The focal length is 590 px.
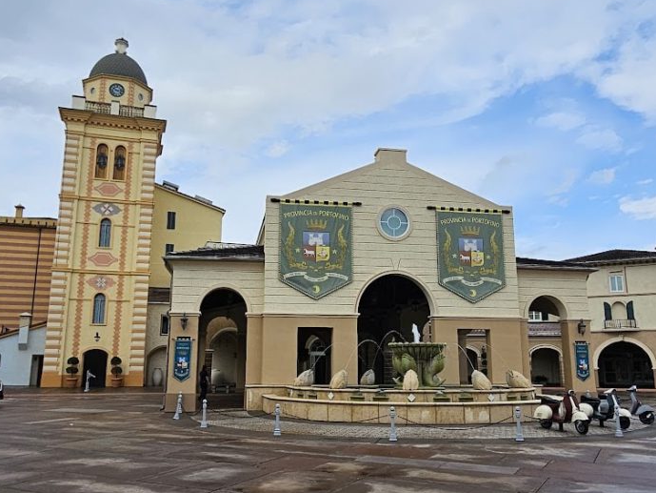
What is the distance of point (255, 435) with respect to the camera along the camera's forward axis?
15.8 meters

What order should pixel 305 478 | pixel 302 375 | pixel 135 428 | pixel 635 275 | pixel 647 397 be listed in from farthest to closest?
pixel 635 275
pixel 647 397
pixel 302 375
pixel 135 428
pixel 305 478

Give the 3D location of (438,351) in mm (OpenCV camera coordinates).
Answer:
(3830, 3628, 20564)

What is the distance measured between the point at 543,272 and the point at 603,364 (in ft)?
78.7

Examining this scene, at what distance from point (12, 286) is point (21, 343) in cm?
543

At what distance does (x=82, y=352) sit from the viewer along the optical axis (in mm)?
37002

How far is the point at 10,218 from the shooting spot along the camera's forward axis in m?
42.9

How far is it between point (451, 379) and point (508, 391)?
5.43 meters

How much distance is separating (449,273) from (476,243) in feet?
6.21

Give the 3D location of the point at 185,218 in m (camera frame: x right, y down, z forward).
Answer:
(-11.13, -2.15, 46.04)

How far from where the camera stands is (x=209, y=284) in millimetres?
23514

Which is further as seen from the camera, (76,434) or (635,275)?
(635,275)

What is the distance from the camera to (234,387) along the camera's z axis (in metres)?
37.5

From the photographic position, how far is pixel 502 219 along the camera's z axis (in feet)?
86.7

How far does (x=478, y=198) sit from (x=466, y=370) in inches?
338

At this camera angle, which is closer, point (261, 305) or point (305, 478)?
point (305, 478)

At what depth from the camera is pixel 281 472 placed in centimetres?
1043

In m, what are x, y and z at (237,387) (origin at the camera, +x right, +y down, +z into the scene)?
(-5.53, 8.61, 36.27)

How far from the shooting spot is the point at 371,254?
2493 centimetres

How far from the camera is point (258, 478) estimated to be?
32.5 ft

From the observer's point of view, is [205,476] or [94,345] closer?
[205,476]

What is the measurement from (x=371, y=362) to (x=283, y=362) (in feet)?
48.2

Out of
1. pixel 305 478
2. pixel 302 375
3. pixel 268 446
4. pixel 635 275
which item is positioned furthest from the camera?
pixel 635 275
